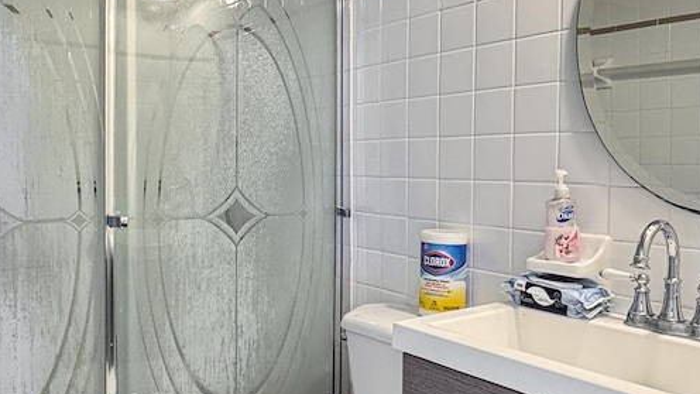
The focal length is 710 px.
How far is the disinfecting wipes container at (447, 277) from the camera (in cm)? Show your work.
Edge pixels: (444, 229), (441, 313)
True span ≈ 19.9 cm
Span in pixels = √((444 - 441)² + (313 - 229)²) = 84 px
Distance = focal length × true span / span in pixels = 710 × 19.9 / 84 = 168.2 cm
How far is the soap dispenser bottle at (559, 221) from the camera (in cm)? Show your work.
Edge pixels: (565, 171), (560, 261)
True span ≈ 18.5 cm
Span in pixels = √((565 - 560)² + (261 - 171)²) = 90 px
Distance = focal length × true span / span in pixels = 710 × 18.5 / 90 = 145.9 cm
